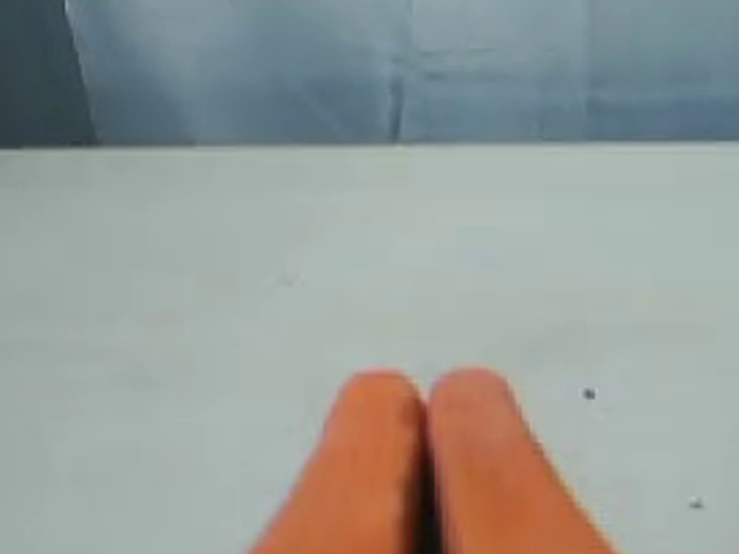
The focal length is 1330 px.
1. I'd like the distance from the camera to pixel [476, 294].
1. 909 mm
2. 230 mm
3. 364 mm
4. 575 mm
4.
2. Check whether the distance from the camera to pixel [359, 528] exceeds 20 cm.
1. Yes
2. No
2.
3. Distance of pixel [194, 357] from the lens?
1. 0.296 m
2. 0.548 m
2.
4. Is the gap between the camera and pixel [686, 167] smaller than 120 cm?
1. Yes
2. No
1.
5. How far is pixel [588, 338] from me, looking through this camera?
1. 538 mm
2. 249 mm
1.
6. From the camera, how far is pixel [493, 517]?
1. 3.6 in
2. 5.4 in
1.
